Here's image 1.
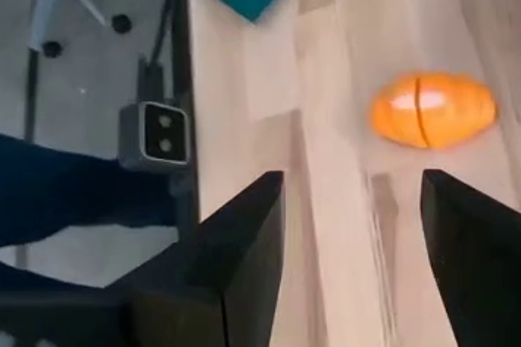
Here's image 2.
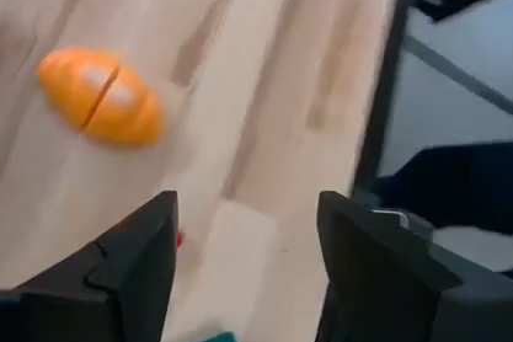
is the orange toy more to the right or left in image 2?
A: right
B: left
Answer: B
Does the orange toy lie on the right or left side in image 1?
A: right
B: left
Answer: A
